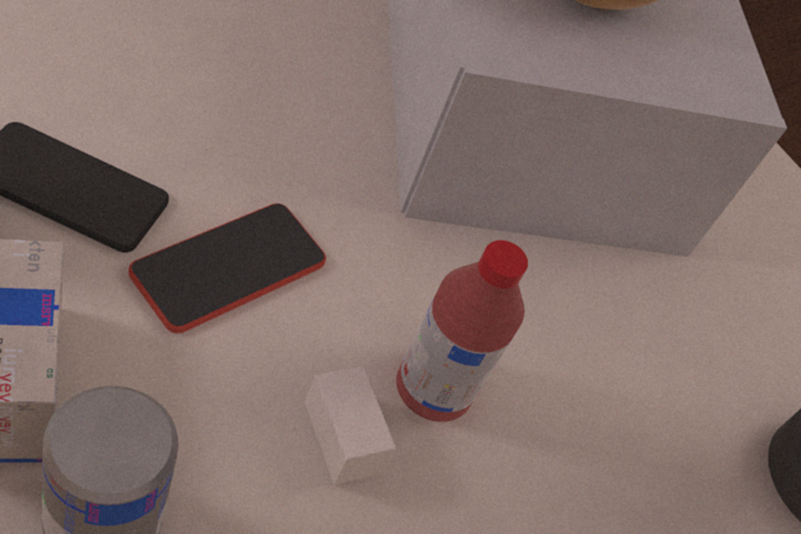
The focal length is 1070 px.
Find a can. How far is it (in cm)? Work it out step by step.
Position in the image: (108, 464)
Opposite edges: (42, 460), (175, 460)
Span in pixels = 175 - 42 = 133 px
True span ≈ 7.1 cm
Depth = focal length · true span / span in pixels = 1070 · 7.1 / 133 = 57.1 cm
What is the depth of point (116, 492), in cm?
58.2
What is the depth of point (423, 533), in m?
0.737
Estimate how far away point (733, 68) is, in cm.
87.5
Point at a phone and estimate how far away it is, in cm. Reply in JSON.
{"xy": [225, 267], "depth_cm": 81.9}
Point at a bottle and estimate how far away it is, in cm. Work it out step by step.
Position in the image: (464, 334)
Opposite edges: (429, 306), (503, 352)
Span in pixels = √((503 - 429)² + (352 - 306)²) = 87 px
True span ≈ 5.9 cm
Depth = focal length · true span / span in pixels = 1070 · 5.9 / 87 = 72.6 cm
